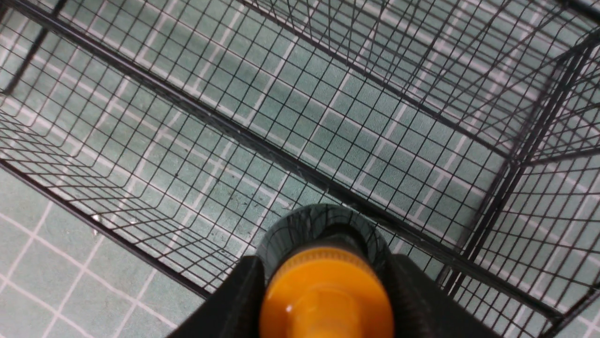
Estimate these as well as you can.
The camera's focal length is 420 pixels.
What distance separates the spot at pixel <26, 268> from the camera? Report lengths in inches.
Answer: Somewhere near 12.8in.
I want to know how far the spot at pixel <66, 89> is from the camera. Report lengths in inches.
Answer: Somewhere near 13.3in.
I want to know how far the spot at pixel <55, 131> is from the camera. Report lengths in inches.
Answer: 13.4in, roughly.
